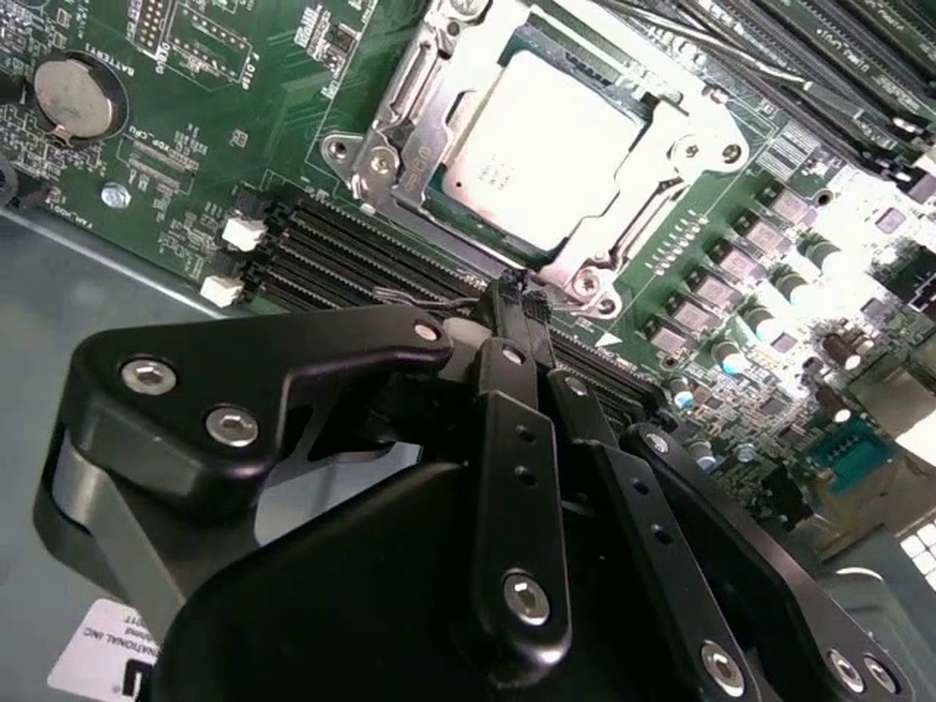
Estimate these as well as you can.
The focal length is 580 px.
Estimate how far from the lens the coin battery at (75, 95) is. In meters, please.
0.151 m

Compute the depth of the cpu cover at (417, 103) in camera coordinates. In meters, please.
0.149 m

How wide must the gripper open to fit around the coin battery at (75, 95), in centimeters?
2.4 cm

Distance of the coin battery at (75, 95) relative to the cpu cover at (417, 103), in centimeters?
9.1 cm

